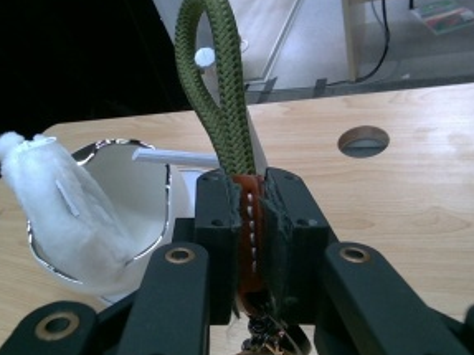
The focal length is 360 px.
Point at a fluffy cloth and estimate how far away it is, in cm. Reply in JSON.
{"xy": [83, 240], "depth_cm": 21.3}
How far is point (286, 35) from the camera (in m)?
2.05
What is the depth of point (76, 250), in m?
0.21
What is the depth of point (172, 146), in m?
0.48
